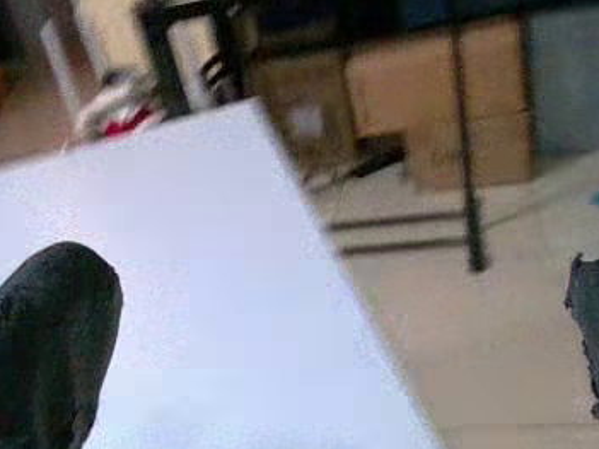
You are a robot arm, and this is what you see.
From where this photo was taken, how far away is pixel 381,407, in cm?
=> 29.3 centimeters
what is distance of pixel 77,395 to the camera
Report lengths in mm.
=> 84 millimeters
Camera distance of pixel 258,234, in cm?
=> 44.8 centimeters
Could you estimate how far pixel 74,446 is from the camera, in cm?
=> 8.2 centimeters
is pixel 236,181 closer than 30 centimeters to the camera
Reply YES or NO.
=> NO
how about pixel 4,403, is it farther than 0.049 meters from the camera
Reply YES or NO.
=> YES
